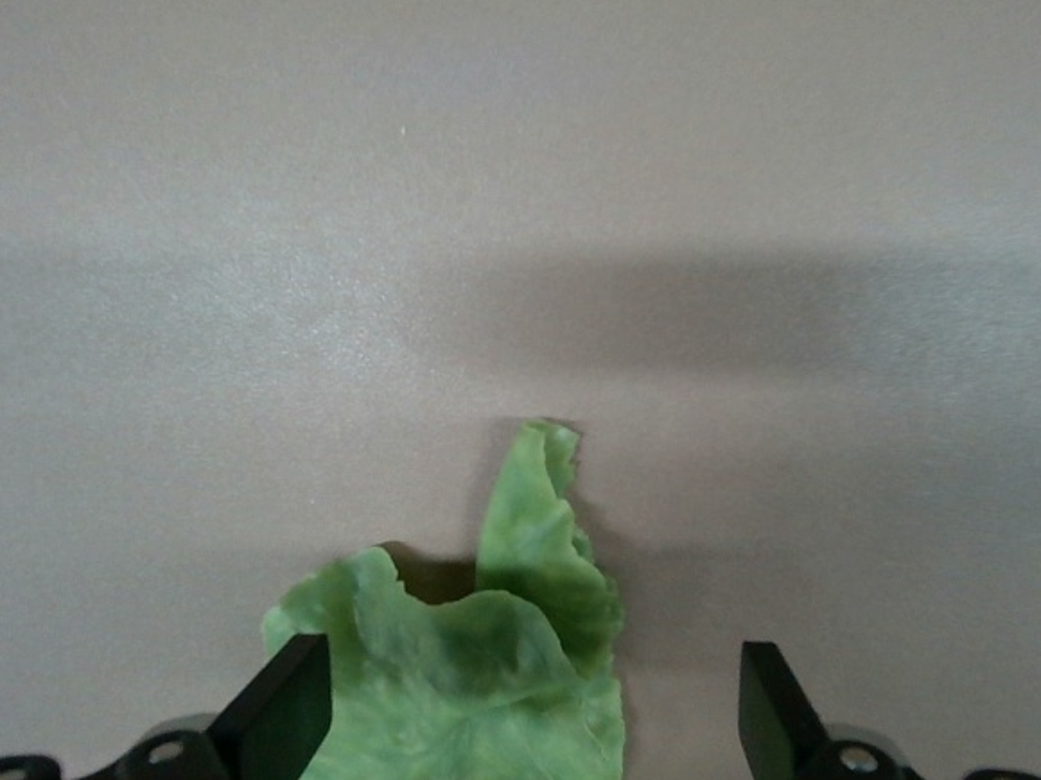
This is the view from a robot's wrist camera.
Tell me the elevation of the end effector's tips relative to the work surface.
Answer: 2.9 cm
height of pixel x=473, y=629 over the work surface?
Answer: 2.1 cm
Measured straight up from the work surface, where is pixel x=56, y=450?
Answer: 0.0 cm
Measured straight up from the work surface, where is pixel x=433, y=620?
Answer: 1.9 cm
